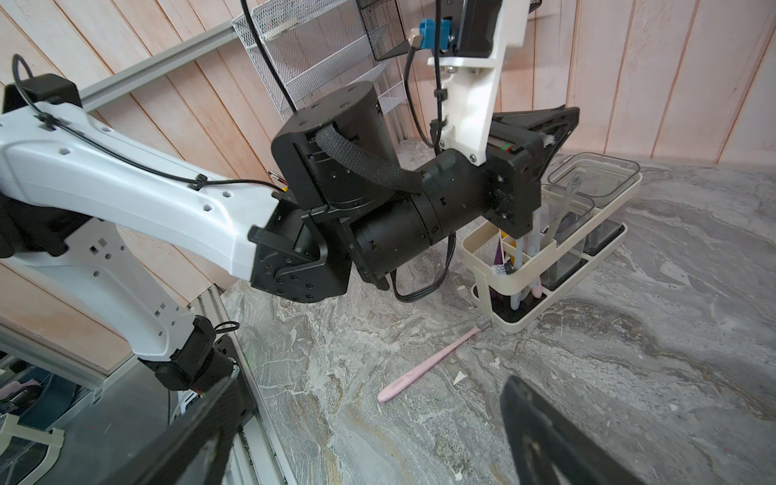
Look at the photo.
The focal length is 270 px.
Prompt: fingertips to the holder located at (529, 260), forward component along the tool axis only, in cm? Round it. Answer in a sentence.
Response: Along the tool axis, the holder located at (529, 260) sits beyond the tool tip by 20 centimeters.

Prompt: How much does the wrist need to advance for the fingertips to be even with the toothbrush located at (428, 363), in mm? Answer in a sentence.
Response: Depth-wise, along the approach, the toothbrush located at (428, 363) lies in front of the fingers by 203 millimeters.

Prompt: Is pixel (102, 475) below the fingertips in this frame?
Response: Yes.

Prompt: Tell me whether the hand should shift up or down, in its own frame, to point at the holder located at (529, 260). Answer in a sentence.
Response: To aim directly at the holder located at (529, 260), the end effector must shift, in its own frame, down.

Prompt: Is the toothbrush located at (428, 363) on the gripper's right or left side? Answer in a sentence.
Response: To line up with the toothbrush located at (428, 363), the gripper must shift right.

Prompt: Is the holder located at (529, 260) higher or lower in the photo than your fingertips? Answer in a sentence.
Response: The holder located at (529, 260) is higher in the photo.

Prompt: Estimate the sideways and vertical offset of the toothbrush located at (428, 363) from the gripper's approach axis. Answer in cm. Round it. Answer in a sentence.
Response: To line the gripper up with the toothbrush located at (428, 363) in its own frame, it should move 8 centimeters right and 22 centimeters down.

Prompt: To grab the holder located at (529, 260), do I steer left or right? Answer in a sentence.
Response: To center on the holder located at (529, 260), the arm must translate right.

